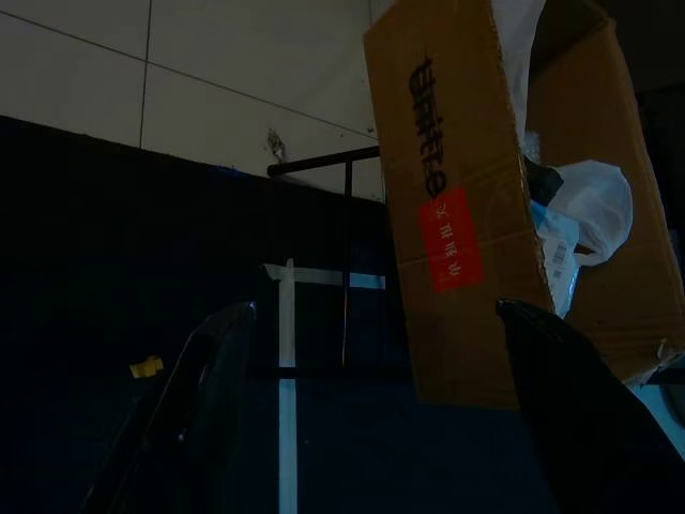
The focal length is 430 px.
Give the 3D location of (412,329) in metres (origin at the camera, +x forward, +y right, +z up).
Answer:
(0.505, 0.083, -0.086)

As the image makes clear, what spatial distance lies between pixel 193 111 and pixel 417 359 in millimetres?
664

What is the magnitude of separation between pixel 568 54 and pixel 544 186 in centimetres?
27.0

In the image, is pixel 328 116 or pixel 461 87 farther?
pixel 328 116

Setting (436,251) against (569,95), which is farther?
(569,95)

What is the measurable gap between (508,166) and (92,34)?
2.581ft

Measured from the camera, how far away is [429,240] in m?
0.478

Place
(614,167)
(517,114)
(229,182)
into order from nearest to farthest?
(517,114) → (614,167) → (229,182)

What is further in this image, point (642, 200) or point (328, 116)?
point (328, 116)

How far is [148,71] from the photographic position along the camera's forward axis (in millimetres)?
822

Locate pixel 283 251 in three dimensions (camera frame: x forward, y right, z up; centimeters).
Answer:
(89.6, -12.1, 0.9)

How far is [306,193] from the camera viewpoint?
0.963m

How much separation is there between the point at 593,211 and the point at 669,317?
162 millimetres

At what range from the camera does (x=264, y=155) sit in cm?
92.7

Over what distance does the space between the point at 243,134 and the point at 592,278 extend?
701 mm

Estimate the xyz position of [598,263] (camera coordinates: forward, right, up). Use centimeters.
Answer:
(61.2, 36.9, -1.1)

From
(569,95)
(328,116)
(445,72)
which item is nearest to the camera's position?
(445,72)

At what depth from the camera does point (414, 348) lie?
0.502 metres

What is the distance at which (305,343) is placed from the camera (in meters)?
0.874

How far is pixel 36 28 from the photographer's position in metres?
0.728

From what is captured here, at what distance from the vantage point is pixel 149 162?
2.581 ft

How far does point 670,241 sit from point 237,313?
2.146 feet

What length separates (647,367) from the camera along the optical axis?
0.469 m
